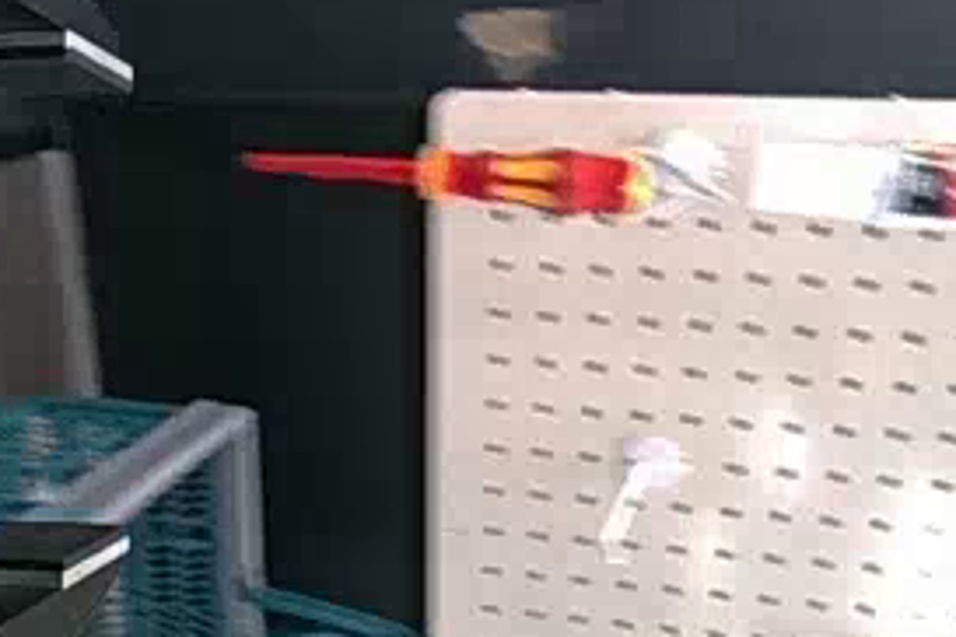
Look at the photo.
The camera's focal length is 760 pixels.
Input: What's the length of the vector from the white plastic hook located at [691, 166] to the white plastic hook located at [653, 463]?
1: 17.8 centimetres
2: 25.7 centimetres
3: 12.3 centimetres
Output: 1
